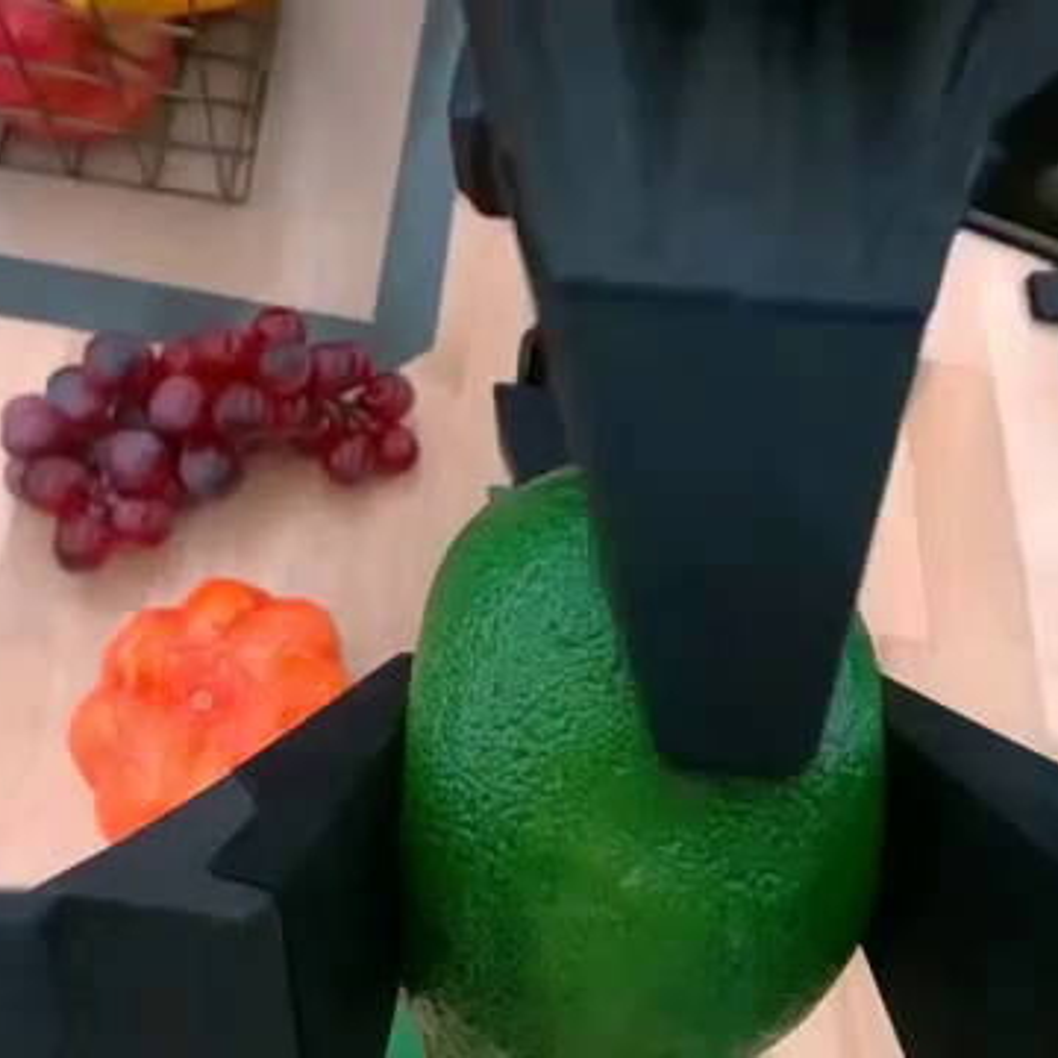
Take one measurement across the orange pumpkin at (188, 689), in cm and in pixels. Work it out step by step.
Actual size ≈ 7.2 cm
Edge pixels: (78, 760), (318, 607)
Apparent size = sqrt((318 - 78)^2 + (760 - 607)^2) = 285 px
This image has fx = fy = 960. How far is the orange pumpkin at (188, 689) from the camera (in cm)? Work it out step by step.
Distance from the camera = focal length * actual size / apparent size = 960 * 7.2 / 285 = 24.3 cm
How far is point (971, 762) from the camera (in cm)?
7.6
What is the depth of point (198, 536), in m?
0.315
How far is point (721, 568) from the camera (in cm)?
6.9
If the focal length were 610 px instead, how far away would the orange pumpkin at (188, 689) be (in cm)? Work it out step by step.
Distance from the camera = focal length * actual size / apparent size = 610 * 7.2 / 285 = 15.4 cm
